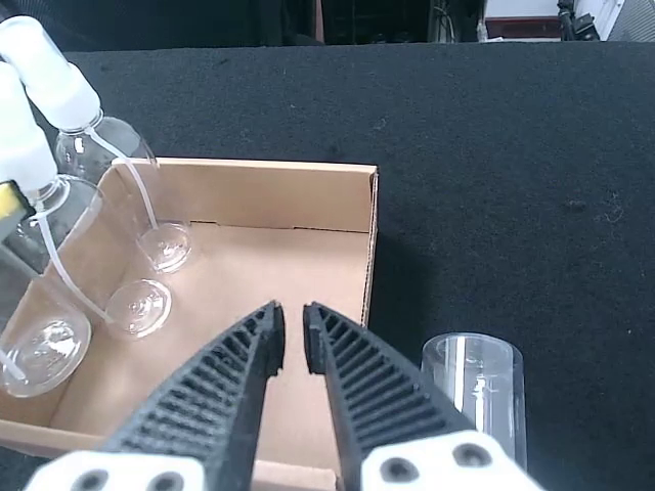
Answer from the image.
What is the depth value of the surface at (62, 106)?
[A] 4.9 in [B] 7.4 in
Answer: [B] 7.4 in
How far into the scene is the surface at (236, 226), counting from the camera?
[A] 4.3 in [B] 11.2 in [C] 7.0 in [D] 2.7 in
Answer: [B] 11.2 in
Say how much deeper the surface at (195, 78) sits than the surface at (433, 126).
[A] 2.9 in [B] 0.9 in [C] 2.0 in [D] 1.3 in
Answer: [C] 2.0 in
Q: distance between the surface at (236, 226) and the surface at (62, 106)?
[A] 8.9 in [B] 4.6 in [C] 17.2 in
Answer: [B] 4.6 in
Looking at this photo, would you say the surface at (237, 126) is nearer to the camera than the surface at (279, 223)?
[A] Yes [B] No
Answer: [B] No
